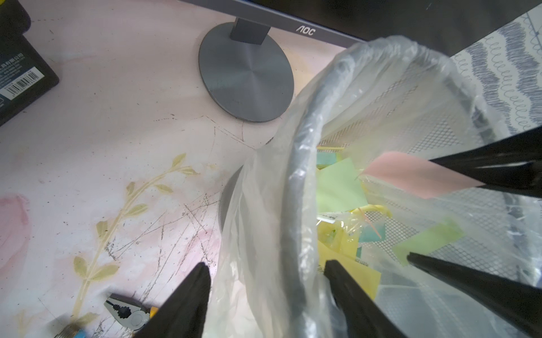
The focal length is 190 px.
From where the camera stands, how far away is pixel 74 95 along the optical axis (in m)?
0.265

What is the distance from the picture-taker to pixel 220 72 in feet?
1.154

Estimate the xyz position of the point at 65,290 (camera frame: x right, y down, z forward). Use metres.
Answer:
(-0.245, 0.143, 0.229)

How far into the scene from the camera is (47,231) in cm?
23.2

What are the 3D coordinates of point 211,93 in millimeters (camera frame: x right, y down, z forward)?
(-102, -121, 340)

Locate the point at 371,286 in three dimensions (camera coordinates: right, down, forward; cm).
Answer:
(11.5, 12.6, 21.0)

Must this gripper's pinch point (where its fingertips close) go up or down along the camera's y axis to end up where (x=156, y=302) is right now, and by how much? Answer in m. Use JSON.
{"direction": "down", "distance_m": 0.128}

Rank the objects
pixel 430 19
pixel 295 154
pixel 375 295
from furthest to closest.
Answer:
1. pixel 430 19
2. pixel 375 295
3. pixel 295 154

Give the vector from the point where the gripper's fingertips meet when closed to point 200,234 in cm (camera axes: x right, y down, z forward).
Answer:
(-10.6, 5.3, 20.5)

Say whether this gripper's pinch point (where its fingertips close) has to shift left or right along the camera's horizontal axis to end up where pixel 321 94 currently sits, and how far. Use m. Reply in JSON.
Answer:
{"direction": "right", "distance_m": 0.025}

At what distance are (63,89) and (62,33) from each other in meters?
0.081

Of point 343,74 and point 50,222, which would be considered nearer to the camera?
point 343,74

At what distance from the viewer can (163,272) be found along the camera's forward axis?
27.2cm

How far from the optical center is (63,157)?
0.820 feet

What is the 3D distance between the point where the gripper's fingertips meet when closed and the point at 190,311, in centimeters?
3.7

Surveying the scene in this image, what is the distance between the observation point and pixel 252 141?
0.365 meters

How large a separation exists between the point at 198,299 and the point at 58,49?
1.262 ft

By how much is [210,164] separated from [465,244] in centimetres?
33.5

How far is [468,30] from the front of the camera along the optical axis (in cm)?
27.2

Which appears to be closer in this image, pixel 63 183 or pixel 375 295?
pixel 375 295

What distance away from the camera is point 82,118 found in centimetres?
26.5

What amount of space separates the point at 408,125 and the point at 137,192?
13.67 inches

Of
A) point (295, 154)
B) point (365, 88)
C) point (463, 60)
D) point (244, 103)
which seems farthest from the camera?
point (463, 60)

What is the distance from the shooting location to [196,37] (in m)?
0.354

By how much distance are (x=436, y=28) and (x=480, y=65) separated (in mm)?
361

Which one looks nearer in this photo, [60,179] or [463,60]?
[60,179]

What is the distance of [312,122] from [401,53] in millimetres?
92
